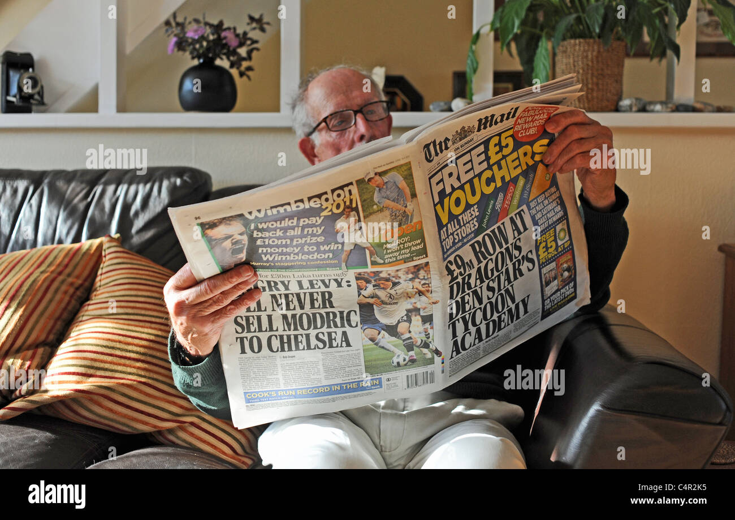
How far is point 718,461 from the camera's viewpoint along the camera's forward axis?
138 cm

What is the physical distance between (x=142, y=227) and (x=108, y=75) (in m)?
0.56

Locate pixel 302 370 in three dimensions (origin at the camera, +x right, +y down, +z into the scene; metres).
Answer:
(-0.09, 0.15, 0.85)

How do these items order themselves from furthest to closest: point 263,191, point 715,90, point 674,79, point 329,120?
point 715,90, point 674,79, point 329,120, point 263,191

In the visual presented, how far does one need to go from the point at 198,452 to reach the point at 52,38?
144 cm

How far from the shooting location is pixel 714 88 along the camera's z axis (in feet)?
7.41

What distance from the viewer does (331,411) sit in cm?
88

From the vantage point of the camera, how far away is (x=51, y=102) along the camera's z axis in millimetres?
1843

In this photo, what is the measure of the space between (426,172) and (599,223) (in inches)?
15.2

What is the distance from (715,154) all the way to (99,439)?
1.55 m

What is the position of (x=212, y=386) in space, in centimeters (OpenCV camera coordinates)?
(-23, 19, 91)

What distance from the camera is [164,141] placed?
171 centimetres

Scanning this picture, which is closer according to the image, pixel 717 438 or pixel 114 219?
pixel 717 438

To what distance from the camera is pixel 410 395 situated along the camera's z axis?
0.88 meters

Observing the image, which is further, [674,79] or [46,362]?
[674,79]

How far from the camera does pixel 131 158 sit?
68.2 inches

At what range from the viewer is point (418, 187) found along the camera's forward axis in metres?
0.79

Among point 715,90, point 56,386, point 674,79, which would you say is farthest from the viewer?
point 715,90

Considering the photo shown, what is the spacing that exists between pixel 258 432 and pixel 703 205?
1249 millimetres

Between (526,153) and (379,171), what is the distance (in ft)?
0.82

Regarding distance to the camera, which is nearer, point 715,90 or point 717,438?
point 717,438

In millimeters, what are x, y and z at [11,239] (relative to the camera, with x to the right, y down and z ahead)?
(-828, -47, 1418)

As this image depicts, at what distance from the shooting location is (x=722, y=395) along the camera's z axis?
761 millimetres
